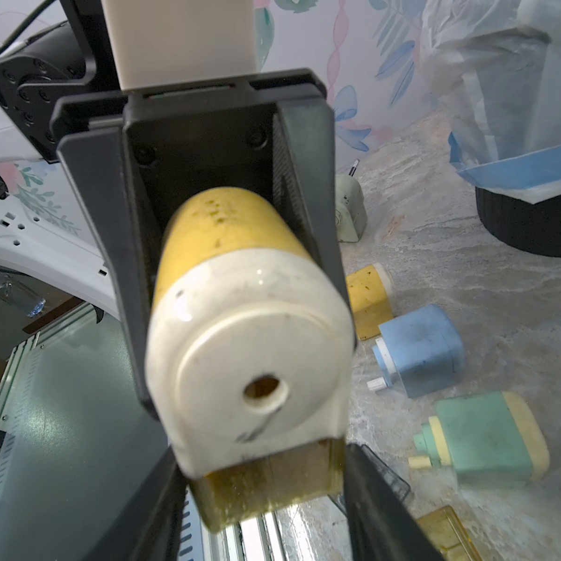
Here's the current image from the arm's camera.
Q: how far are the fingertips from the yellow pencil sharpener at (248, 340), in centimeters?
about 5.5cm

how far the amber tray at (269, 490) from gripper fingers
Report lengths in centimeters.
about 0.7cm

